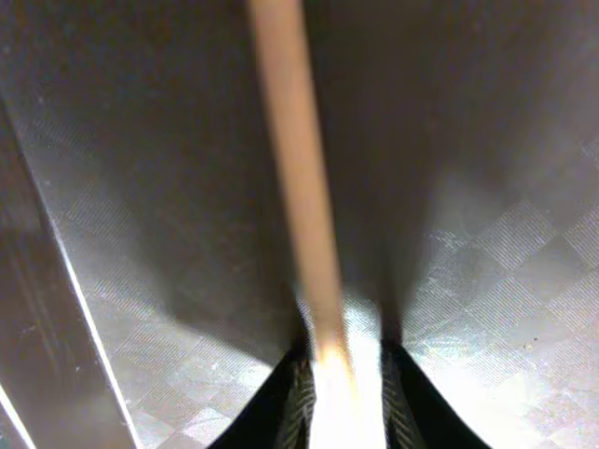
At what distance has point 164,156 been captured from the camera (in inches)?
2.82

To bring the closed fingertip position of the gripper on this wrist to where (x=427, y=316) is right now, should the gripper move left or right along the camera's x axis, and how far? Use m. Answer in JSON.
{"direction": "right", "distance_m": 0.019}

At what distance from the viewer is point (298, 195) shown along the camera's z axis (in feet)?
0.238

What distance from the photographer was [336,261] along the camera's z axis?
78 mm

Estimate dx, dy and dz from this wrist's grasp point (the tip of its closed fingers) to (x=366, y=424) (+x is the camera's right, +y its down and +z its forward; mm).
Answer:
(8, 15, 4)

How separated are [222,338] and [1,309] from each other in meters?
0.040

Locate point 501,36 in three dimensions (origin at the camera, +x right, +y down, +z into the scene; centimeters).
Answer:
(3.1, -2.9, 6.0)

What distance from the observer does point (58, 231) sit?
7.9cm

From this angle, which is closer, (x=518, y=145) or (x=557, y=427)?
(x=518, y=145)

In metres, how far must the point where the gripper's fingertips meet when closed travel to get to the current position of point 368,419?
0.016

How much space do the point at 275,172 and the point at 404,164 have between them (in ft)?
0.075

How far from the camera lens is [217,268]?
8.1 centimetres

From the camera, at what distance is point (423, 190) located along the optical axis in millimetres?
72

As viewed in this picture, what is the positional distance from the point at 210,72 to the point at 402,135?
33 millimetres

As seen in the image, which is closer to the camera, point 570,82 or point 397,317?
point 570,82

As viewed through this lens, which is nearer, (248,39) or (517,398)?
(248,39)

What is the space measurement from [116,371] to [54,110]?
6.0 centimetres

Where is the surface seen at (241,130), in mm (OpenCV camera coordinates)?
(-9, -16, 69)

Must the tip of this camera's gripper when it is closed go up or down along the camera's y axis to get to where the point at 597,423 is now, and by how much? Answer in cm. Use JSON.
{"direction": "down", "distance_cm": 1.8}

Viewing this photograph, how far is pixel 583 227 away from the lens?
73mm

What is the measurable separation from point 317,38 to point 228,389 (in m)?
0.079

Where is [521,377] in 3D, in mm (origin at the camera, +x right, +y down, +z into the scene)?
(53, 37, 91)

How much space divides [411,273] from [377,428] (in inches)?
1.79

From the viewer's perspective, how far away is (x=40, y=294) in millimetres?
82

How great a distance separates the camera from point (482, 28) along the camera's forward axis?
0.060 m
